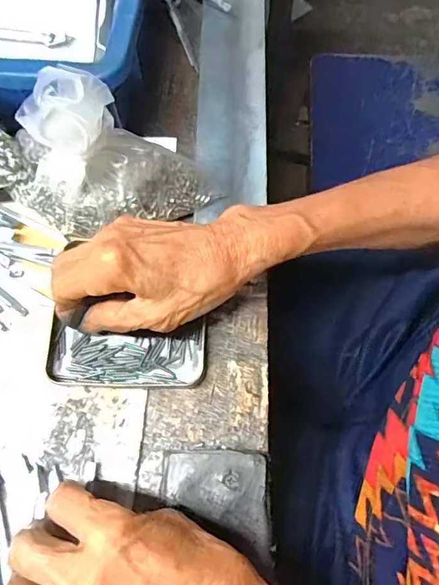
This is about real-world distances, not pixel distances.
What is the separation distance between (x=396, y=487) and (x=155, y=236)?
207 mm

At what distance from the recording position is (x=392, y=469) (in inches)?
11.67

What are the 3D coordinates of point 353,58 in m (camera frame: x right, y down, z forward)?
(0.313, -0.549, 1.101)

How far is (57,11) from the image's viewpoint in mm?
298

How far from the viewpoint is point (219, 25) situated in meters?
0.40

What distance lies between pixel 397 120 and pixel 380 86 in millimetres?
101

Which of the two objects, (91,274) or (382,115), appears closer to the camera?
(91,274)

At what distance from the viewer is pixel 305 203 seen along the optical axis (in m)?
0.28

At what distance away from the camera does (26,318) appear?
311 millimetres

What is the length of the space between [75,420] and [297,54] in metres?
1.31

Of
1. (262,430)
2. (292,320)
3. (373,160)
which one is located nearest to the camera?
(262,430)

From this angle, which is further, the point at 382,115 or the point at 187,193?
the point at 382,115

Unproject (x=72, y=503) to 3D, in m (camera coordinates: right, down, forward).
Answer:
(-0.066, 0.095, 0.214)

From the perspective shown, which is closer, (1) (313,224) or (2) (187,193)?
(1) (313,224)

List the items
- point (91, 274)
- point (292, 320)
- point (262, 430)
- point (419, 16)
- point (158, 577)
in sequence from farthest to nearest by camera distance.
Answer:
1. point (419, 16)
2. point (292, 320)
3. point (262, 430)
4. point (91, 274)
5. point (158, 577)

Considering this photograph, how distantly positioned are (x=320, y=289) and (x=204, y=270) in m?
0.20

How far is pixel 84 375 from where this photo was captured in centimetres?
29.4

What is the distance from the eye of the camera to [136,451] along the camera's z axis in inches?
10.94

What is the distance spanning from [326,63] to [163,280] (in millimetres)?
1041

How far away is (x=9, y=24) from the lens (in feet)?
0.97

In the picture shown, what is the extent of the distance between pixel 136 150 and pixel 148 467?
0.637ft

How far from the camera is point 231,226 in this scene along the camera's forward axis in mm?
266

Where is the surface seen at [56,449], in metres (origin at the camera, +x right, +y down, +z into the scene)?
(-0.096, 0.093, 0.280)
